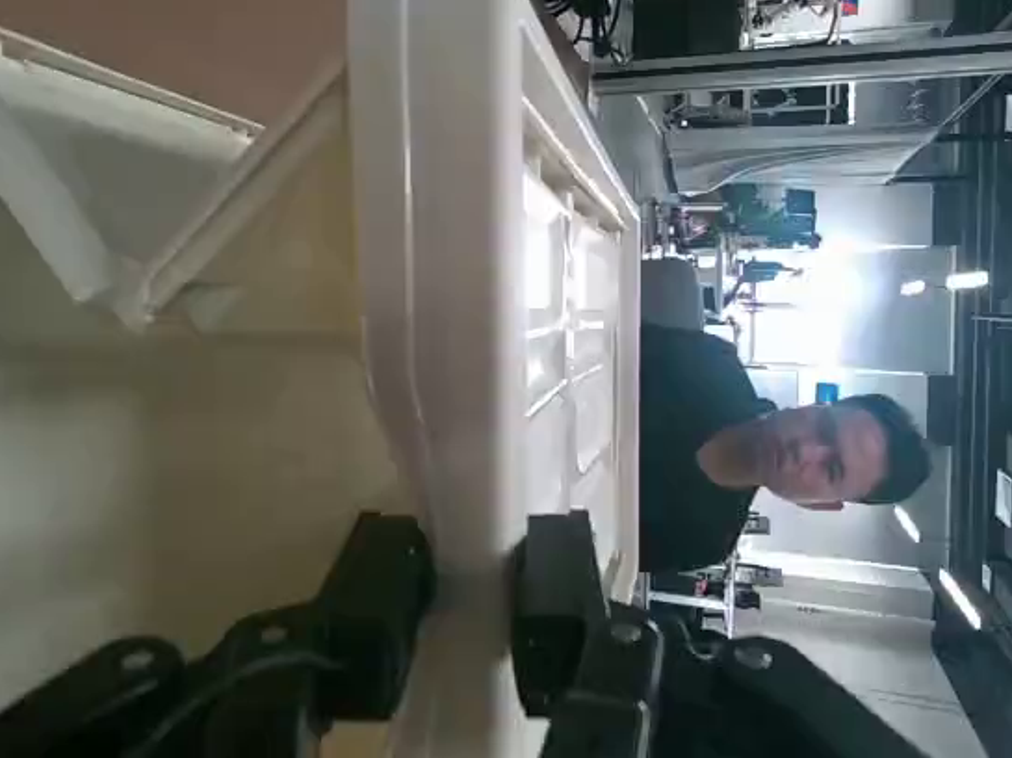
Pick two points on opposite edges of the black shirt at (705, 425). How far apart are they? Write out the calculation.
True size ≈ 44.1 cm
Edge pixels: (703, 566), (707, 334)
Size in the image = √((707 - 703)² + (566 - 334)²) = 232 px
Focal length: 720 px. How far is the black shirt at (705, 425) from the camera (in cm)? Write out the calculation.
Distance = focal length · true size / size in the image = 720 · 44.1 / 232 = 136.9 cm
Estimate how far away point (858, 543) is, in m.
6.236
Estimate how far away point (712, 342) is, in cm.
138.4
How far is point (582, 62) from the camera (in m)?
0.975
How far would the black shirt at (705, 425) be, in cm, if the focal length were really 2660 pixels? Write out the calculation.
Distance = focal length · true size / size in the image = 2660 · 44.1 / 232 = 505.6 cm
